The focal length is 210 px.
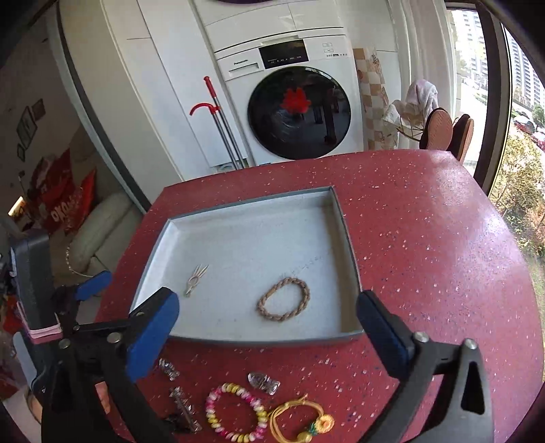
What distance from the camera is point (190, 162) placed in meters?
0.96

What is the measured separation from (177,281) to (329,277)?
0.22 metres

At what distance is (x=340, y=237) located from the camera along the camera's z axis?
0.861 feet

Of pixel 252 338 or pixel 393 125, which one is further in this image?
pixel 393 125

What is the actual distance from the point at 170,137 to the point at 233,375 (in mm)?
913

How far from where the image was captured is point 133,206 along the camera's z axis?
1.01m

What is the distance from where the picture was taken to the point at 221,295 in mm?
257

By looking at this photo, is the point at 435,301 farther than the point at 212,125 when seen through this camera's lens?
No

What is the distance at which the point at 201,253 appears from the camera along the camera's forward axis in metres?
0.32

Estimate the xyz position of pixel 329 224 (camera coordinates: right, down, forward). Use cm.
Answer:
(8.9, -1.1, 28.9)

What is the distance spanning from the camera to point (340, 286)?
8.74 inches

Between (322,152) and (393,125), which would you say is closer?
(393,125)

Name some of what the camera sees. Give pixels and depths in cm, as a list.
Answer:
- grey tray (344, 237): 24.3 cm

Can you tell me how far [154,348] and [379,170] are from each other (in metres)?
0.41

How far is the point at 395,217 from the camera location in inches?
10.45

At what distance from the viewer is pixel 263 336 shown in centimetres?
20.9

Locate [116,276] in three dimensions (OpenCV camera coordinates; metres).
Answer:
(-0.318, 0.093, 0.353)

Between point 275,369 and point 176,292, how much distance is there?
18.2 cm
